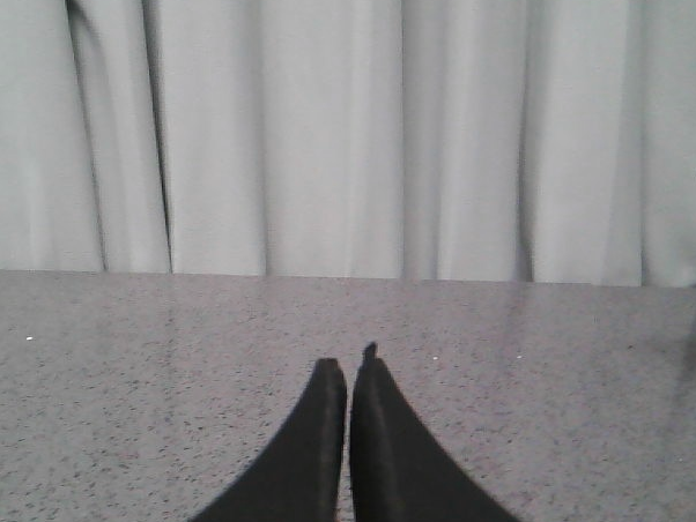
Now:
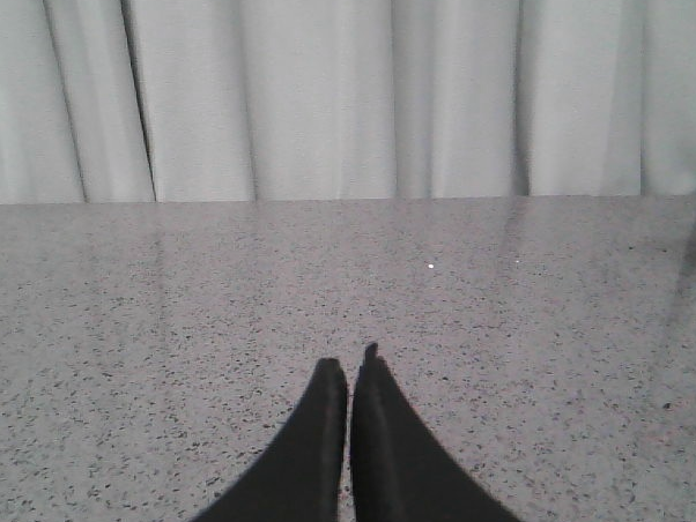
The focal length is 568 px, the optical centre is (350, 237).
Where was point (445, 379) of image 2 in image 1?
hidden
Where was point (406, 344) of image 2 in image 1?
hidden
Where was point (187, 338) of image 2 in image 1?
[200, 430]
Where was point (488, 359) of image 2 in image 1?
[489, 467]
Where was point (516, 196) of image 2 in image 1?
[519, 282]
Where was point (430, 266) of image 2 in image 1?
[434, 358]
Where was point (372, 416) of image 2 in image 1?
on the gripper
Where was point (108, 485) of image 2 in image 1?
out of view
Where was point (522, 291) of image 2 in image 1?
[523, 391]
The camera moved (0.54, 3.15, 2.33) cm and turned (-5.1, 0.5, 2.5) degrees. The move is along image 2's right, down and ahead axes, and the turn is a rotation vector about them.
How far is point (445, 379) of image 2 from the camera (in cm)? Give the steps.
Same point in image 1: hidden, so can't triangulate
Depth by eye ≈ 30.3 cm
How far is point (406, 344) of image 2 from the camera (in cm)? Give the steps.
Same point in image 1: hidden, so can't triangulate
Depth by eye ≈ 33.7 cm
